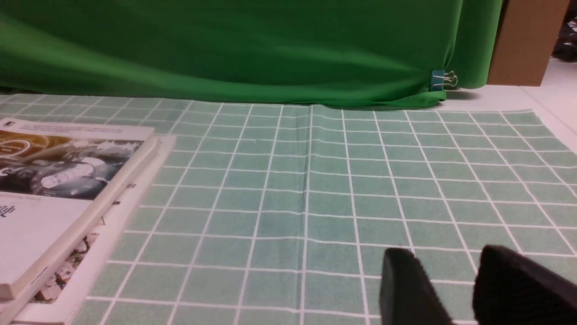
Check whether the distance from the camera to the spot at (124, 193) exceeds 70 cm. True or false?
Answer: False
distance from the spot at (465, 177) to the spot at (19, 180)?
Answer: 45.6 cm
Camera-to-spot at (31, 103) range?
Answer: 59.0 cm
Who's farther from the camera here, the spot at (127, 33) or the spot at (465, 177)?
Answer: The spot at (127, 33)
In terms of distance from the camera, does the spot at (19, 180) exceed the spot at (393, 267)? True or false?
Answer: True
Give an estimate of the distance between the spot at (226, 188) and the spot at (127, 33).
Answer: 33.5 cm
How far is the spot at (226, 188) from me, looking through this camera?
Answer: 42.6 cm
